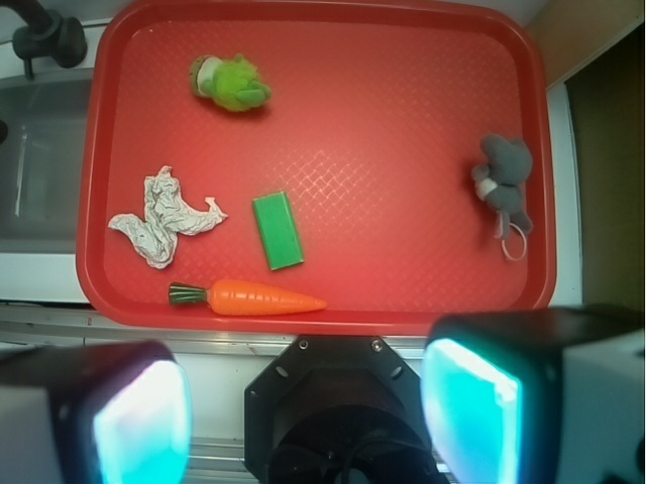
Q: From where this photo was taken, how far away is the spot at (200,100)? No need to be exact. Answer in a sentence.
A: It's 12 inches away.
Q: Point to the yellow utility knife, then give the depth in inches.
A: I can't tell, because I don't see any yellow utility knife.
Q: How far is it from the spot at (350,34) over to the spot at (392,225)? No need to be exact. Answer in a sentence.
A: It's about 7 inches.
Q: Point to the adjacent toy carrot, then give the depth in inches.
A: (253,296), 10 inches
